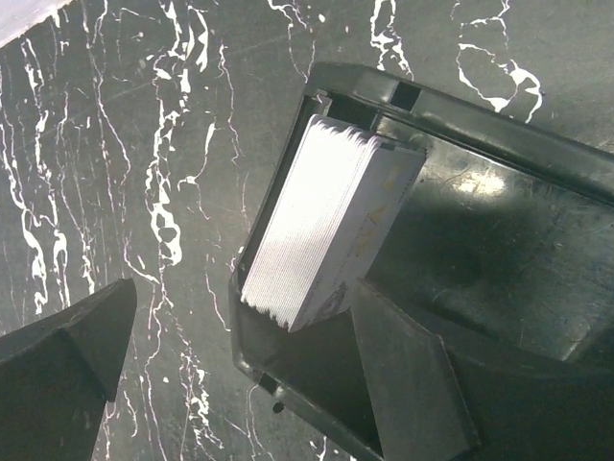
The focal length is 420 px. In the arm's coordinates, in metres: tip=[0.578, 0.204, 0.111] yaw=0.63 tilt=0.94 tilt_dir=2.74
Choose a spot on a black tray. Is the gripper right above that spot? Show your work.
Black tray: pixel (512, 134)
Spot straight below the gripper: (284, 273)
Offset right in the image ≈ 0.079 m
Offset up in the image ≈ 0.049 m
Image right, in the arm's axes = (cos(yaw), sin(yaw)) = (cos(0.63), sin(0.63)) = (0.808, 0.589)
Image up, in the arm's axes = (-sin(yaw), cos(yaw)) = (-0.589, 0.808)
Move = offset right * image right + offset up * image up = 0.079 * (0.808, 0.589) + 0.049 * (-0.589, 0.808) = (0.035, 0.086) m
Goal = tip + move = (0.578, 0.204) + (0.035, 0.086) = (0.613, 0.290) m
Length of the move = sqrt(0.035^2 + 0.086^2) = 0.093 m
Lined up (within 0.02 m)? 0.093 >= 0.02, so no
